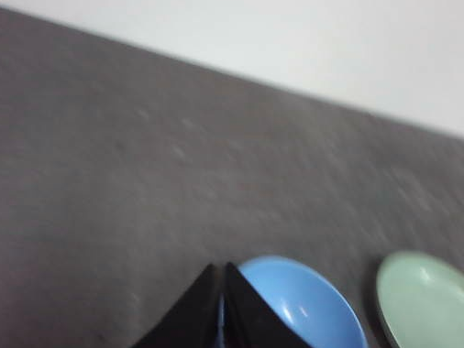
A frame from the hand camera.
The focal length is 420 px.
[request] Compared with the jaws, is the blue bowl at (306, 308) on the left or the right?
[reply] right
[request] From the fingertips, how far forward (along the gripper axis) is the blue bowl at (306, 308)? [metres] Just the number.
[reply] 0.230
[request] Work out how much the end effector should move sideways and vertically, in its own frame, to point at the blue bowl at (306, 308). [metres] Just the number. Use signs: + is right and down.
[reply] (0.082, 0.192)
